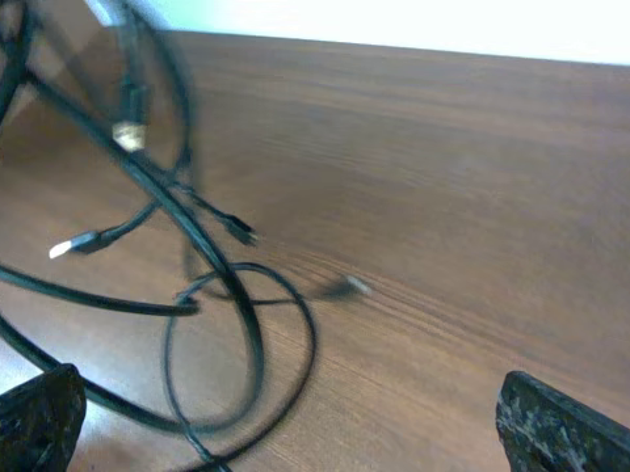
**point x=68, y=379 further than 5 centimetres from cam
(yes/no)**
Yes

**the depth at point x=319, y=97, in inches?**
Its depth is about 26 inches.

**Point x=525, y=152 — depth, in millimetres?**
Its depth is about 517 millimetres.

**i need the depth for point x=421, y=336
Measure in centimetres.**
It's roughly 43 centimetres from the lens.

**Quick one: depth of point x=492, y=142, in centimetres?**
Somewhere near 54 centimetres.

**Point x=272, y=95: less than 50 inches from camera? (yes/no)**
Yes

